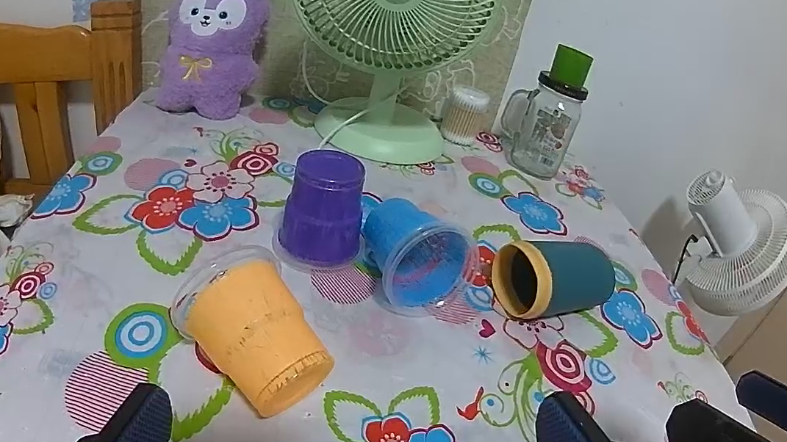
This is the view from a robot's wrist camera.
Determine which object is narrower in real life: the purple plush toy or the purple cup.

The purple cup

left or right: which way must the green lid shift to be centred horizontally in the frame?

Left

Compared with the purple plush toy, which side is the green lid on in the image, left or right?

Right

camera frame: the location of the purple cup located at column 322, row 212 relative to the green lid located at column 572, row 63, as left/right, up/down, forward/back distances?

12.3 inches left, 8.8 inches down, 6.5 inches back

